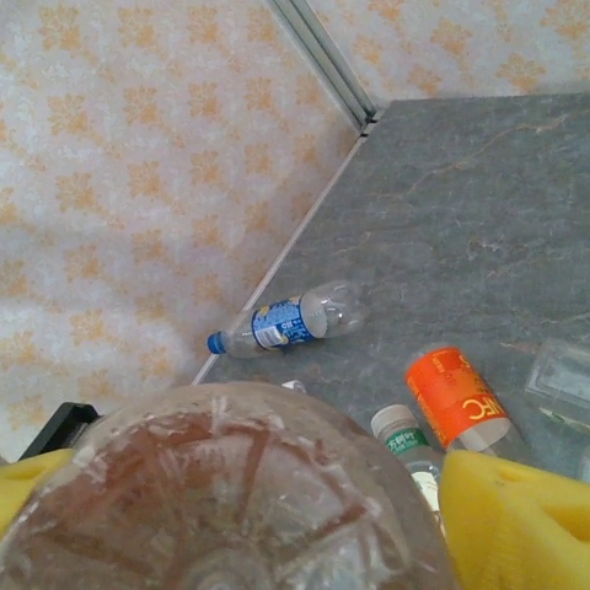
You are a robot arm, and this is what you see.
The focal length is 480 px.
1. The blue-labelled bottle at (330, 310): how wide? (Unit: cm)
5.6 centimetres.
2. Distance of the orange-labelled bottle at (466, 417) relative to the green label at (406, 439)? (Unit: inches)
2.3 inches.
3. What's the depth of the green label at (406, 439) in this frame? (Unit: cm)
42.0 centimetres.
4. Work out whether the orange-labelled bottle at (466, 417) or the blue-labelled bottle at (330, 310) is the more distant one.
The blue-labelled bottle.
